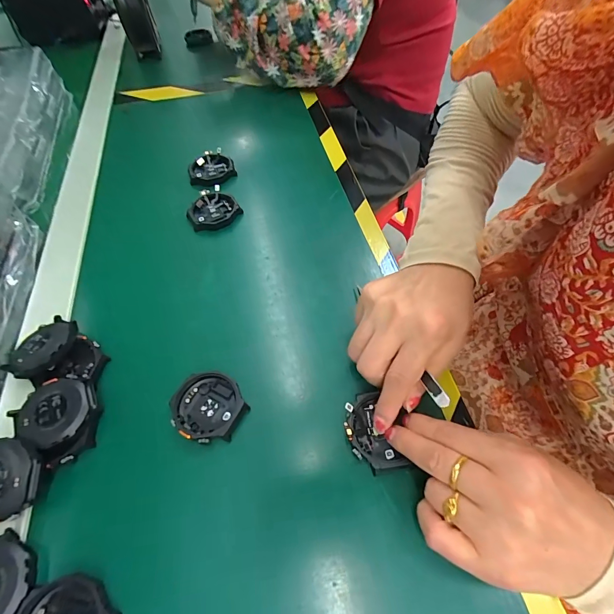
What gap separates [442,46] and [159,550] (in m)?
0.801

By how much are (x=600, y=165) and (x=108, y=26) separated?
857 millimetres

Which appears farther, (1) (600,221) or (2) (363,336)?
(2) (363,336)

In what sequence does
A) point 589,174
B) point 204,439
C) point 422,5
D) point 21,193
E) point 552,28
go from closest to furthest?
point 552,28
point 589,174
point 204,439
point 21,193
point 422,5

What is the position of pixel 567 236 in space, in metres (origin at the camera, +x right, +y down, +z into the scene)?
(0.161, -0.044, 0.210)

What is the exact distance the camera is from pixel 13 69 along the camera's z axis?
0.491m

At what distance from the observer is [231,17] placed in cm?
47.2

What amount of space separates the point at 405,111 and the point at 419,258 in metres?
0.522

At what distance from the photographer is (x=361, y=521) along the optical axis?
21.5 cm

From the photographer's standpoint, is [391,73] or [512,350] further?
[391,73]

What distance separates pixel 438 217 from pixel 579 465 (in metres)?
0.234

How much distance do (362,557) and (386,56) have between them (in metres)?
0.681

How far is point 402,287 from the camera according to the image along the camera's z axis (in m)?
0.246

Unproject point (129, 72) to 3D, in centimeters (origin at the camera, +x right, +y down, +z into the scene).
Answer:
(-29.6, -39.1, 56.8)

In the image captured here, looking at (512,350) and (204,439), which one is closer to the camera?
(204,439)

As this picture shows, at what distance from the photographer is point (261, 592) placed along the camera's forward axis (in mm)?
197

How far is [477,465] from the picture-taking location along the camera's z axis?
0.602ft

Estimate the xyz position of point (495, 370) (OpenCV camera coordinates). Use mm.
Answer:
(179, 60, 324)

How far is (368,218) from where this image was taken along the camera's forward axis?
38.2cm

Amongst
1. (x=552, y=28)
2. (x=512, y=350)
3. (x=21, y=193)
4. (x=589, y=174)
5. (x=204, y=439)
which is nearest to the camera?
(x=552, y=28)

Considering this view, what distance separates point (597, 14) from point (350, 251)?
22.6cm

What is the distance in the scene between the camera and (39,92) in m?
0.454

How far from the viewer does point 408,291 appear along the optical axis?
24.2 cm
